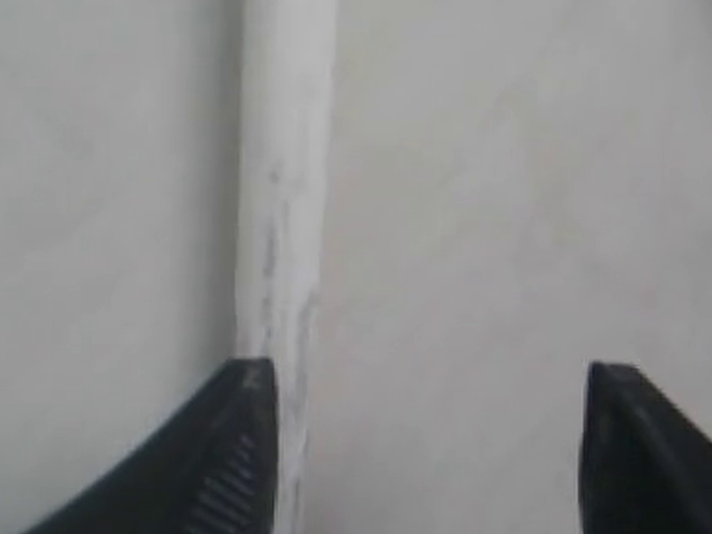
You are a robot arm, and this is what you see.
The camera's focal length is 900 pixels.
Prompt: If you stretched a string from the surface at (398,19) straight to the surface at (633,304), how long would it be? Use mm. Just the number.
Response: 64

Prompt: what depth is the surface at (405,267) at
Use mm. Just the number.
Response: 156

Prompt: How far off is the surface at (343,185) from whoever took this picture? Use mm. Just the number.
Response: 152

